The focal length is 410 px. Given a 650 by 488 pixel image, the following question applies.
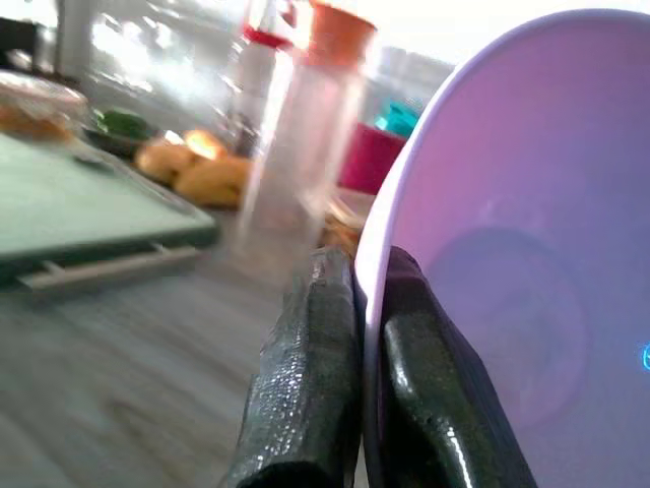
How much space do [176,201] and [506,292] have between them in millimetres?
393

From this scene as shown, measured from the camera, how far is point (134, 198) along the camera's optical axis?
1.409 feet

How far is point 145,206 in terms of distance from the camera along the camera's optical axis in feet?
1.367

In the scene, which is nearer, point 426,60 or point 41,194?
point 41,194

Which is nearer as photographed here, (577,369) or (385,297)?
(385,297)

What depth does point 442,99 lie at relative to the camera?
73mm

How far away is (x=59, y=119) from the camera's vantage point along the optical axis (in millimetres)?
507

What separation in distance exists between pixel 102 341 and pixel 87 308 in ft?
0.121

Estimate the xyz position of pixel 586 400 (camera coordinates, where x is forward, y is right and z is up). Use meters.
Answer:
(0.140, 0.090, -0.056)

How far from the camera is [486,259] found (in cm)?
13.7

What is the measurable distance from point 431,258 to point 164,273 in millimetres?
275

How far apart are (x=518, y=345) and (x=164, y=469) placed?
0.164m

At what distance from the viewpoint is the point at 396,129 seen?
2.112 feet

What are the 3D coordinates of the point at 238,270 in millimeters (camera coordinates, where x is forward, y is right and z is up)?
(390, -81, -31)

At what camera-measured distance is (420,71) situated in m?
0.693

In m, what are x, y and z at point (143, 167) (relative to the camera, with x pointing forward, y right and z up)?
(0.523, -0.229, 0.090)

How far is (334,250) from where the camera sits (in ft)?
0.270

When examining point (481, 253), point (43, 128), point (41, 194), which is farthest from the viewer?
point (43, 128)

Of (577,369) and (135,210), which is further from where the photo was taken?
(135,210)

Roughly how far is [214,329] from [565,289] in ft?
0.749

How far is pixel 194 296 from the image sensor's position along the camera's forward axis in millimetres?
328

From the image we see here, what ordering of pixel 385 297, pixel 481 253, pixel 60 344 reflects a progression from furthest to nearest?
pixel 60 344, pixel 481 253, pixel 385 297
